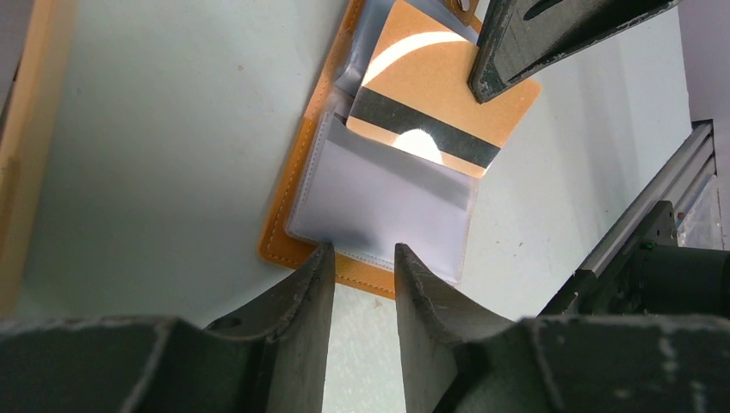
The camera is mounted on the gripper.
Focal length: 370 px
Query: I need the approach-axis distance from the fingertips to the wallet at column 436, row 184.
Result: Roughly 1.6 in.
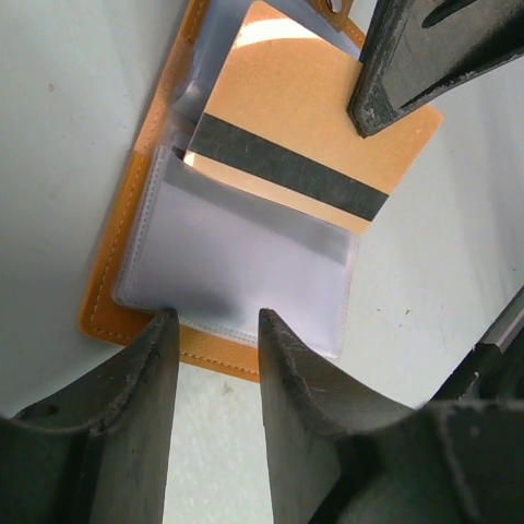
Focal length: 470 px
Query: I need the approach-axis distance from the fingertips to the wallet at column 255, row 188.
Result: Roughly 1.6 in.
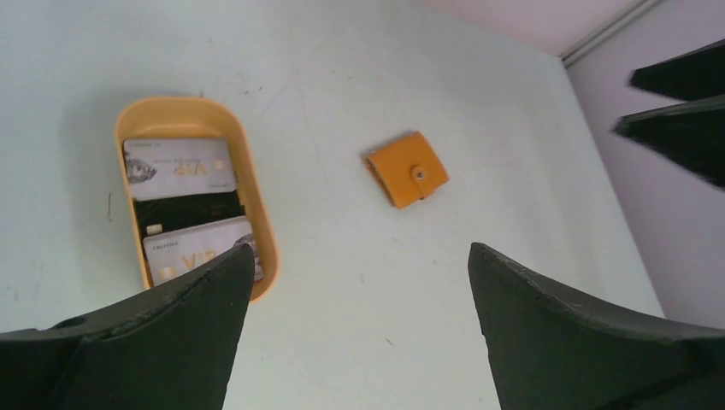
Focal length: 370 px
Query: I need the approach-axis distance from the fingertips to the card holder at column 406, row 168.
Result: Roughly 9.7 in.
